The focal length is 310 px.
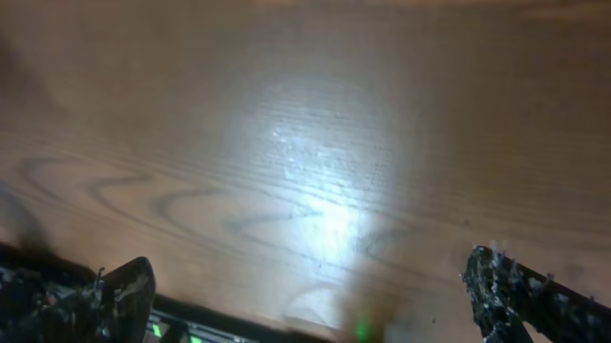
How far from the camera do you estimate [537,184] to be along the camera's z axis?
0.23 metres

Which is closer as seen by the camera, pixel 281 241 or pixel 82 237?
pixel 281 241

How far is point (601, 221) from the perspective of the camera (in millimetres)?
233

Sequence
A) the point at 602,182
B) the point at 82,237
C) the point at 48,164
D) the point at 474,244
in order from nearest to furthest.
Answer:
the point at 602,182, the point at 474,244, the point at 48,164, the point at 82,237

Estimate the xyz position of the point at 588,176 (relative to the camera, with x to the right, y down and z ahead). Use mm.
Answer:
(207, 5, 222)

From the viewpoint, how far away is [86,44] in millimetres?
289

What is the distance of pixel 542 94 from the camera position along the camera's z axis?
0.21 meters

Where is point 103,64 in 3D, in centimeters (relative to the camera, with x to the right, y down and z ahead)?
(-19.0, -10.2, 29.4)

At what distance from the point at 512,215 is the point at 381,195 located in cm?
10.5

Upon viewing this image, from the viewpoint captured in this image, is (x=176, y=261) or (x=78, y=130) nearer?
(x=78, y=130)

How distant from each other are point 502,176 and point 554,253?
8.5cm

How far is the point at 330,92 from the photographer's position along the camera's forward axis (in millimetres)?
247

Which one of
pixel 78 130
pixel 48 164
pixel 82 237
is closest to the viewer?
pixel 78 130

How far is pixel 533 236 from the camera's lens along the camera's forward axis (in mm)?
253

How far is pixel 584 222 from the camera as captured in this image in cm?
23.7

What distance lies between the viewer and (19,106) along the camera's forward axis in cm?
34.9

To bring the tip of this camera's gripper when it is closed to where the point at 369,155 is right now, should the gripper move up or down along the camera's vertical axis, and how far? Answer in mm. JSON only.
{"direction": "up", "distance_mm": 47}

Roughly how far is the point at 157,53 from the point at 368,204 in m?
0.23

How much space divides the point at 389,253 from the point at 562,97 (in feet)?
0.60

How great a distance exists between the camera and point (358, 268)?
12.56 inches

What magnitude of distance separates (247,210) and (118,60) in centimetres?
18.8

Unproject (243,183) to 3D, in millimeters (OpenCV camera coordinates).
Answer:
(-59, 13, 311)

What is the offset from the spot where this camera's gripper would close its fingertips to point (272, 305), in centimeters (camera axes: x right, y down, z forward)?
(-3.7, 13.3, 28.8)

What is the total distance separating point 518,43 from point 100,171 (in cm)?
42.0

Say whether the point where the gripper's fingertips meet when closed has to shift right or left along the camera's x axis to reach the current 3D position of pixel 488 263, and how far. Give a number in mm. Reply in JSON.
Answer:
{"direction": "right", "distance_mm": 51}

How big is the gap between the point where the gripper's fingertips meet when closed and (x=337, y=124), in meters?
0.18
